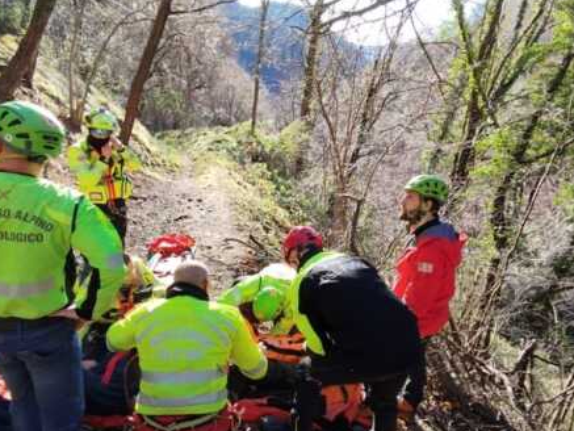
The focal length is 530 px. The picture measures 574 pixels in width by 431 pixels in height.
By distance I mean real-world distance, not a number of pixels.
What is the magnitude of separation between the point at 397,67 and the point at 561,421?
529 cm

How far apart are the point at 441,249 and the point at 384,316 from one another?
3.33 ft

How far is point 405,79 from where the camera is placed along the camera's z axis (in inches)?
281

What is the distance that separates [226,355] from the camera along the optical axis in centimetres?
313

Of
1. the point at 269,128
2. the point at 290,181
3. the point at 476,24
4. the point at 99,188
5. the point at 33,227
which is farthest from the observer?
the point at 269,128

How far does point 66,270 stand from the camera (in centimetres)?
259

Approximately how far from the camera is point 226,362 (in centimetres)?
317

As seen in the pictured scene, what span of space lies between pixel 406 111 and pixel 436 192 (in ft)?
15.0

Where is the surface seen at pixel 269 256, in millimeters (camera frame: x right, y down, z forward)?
(-245, 604, 7768)

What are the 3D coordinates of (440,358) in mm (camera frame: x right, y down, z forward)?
(1602, 1485, 5503)

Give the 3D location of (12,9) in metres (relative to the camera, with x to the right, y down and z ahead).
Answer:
(-9.54, -7.14, 18.99)

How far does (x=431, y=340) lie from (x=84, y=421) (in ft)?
11.4

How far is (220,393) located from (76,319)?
99 centimetres

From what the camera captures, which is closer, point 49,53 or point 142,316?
point 142,316

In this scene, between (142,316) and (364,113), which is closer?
(142,316)

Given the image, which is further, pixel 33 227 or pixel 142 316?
pixel 142 316

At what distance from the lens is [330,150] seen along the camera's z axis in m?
7.81

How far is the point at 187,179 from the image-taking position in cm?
1507

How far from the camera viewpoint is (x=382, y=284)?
11.5ft

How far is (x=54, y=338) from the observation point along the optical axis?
2.55 metres

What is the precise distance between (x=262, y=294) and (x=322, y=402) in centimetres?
90

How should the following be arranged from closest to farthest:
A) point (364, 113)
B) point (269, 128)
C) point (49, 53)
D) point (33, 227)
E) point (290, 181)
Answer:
point (33, 227), point (364, 113), point (290, 181), point (49, 53), point (269, 128)

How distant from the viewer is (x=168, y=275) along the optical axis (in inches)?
209
